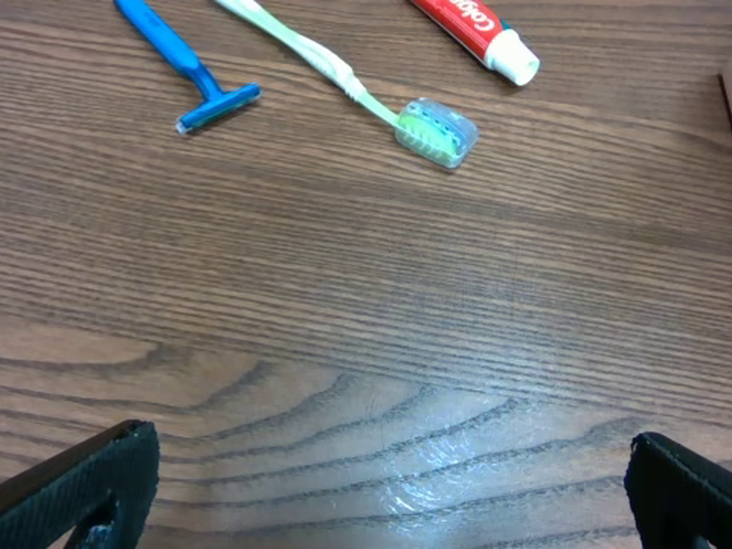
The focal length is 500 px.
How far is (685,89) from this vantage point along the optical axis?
0.272 metres

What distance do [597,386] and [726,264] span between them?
0.094 m

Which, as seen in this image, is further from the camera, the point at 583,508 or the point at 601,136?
the point at 601,136

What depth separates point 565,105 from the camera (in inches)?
10.24

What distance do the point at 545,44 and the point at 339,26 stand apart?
12.0cm

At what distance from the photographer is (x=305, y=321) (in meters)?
0.195

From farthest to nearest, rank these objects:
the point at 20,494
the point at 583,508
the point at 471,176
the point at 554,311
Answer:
the point at 471,176
the point at 554,311
the point at 583,508
the point at 20,494

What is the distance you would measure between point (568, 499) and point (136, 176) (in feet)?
0.717

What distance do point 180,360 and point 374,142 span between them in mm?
132

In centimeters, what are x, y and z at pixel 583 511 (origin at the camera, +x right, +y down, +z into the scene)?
(7.5, 8.2, 16.6)

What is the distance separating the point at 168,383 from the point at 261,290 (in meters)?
0.048

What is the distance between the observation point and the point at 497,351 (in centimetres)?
19.2

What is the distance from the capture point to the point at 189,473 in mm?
168

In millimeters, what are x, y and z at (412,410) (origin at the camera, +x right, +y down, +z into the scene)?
(17, 50, 180)

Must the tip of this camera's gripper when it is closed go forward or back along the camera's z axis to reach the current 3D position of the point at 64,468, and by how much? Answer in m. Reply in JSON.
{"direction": "back", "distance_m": 0.022}

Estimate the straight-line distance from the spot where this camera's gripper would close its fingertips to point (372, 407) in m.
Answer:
0.087

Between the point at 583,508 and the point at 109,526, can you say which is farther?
the point at 583,508

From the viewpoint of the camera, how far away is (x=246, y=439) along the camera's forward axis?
0.174 metres

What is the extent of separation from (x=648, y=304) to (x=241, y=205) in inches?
7.12

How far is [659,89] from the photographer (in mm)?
271

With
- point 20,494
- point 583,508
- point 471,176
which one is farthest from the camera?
point 471,176

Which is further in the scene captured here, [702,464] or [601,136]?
[601,136]

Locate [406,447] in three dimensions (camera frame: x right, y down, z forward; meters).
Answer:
(0.014, 0.061, 0.174)

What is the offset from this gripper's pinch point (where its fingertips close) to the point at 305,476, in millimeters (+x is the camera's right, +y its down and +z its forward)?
(-24, 35, 74)

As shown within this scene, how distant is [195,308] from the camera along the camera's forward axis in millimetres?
196

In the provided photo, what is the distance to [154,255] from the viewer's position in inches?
8.12

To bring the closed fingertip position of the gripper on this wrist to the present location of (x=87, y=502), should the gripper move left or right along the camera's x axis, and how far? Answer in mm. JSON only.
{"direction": "left", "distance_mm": 46}
